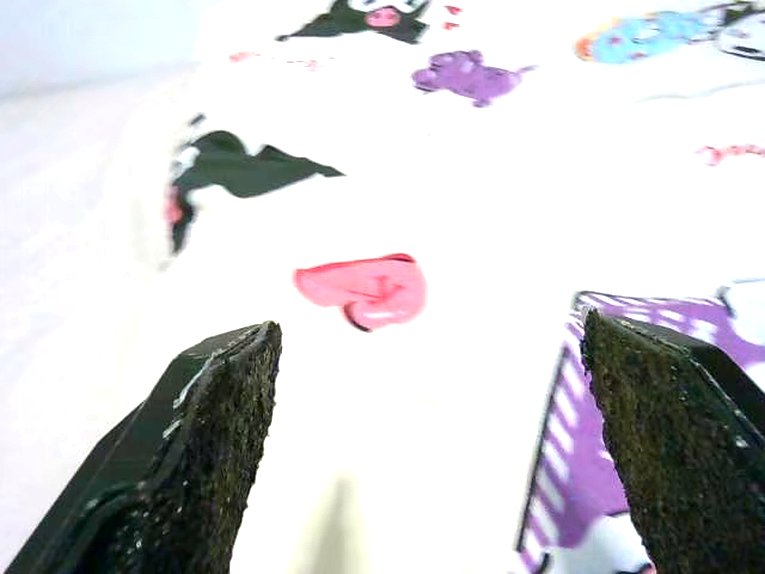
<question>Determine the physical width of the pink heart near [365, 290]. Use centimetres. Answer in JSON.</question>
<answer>{"result_cm": 6.4}</answer>
